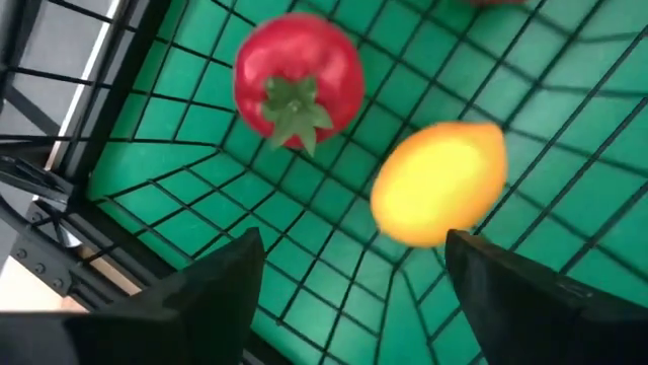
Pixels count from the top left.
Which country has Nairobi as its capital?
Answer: Kenya
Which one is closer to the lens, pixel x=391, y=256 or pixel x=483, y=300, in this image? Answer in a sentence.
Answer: Pixel x=391, y=256 and pixel x=483, y=300 differ in depth, and the closer of them is pixel x=483, y=300.
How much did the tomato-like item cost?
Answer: I can't tell its price from the photo.
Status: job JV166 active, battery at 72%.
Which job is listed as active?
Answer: The active job is JV166.
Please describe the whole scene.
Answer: The view looks down into a black wire basket over a green surface. A red tomato-like item with a green top and a yellow lemon-like item are inside, with part of another reddish item at the top edge. Two dark gripper fingers reach in from the bottom of the picture.
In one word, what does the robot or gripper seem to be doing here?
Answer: Grasping
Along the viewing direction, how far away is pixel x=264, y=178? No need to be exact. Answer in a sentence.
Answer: Pixel x=264, y=178 sits 218 millimetres from the camera.
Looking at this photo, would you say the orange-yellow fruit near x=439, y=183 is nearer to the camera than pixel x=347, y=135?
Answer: yes
